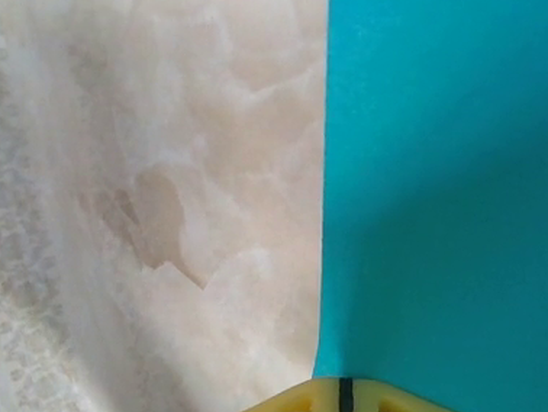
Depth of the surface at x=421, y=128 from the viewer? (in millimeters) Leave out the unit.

64

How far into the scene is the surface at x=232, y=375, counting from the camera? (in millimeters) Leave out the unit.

133

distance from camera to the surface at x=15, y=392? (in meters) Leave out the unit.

0.447

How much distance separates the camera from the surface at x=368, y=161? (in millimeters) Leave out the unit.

73

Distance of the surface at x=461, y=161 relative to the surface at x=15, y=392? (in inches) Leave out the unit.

18.2

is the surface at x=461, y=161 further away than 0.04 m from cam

yes

